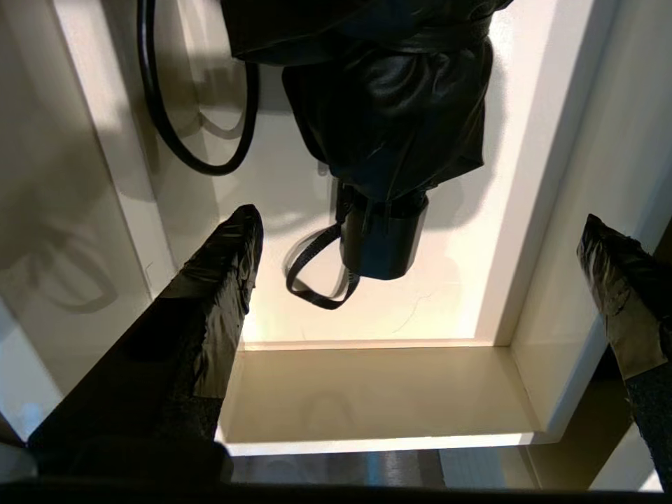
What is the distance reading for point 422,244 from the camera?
25.3cm

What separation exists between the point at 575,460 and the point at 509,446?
0.127 feet

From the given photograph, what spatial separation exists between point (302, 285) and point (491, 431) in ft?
0.457

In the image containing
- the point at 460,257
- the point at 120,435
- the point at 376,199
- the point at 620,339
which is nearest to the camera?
the point at 120,435

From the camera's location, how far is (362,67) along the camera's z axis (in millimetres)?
143

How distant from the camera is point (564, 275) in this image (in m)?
0.227

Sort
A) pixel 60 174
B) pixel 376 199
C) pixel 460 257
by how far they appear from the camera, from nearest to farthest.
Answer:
1. pixel 60 174
2. pixel 376 199
3. pixel 460 257

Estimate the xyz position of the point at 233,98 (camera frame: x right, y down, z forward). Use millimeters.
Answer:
(-45, -68, 206)

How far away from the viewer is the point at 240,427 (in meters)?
0.257

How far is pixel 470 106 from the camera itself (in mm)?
161

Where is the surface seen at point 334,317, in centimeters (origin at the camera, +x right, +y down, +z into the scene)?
(0.0, 4.1, 28.5)

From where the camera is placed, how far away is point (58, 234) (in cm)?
13.1

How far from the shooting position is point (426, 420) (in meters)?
0.259

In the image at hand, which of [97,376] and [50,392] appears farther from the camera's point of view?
[50,392]

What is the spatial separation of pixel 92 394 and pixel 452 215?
201mm

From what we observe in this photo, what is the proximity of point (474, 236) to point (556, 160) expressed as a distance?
59 millimetres

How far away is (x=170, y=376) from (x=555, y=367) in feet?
0.730

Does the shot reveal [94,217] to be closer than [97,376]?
No

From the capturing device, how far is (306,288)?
27.0cm

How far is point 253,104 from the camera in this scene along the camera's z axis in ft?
0.666

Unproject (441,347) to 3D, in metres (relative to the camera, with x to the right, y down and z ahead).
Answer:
(0.072, 0.065, 0.302)

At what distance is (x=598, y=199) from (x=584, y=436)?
0.149 m
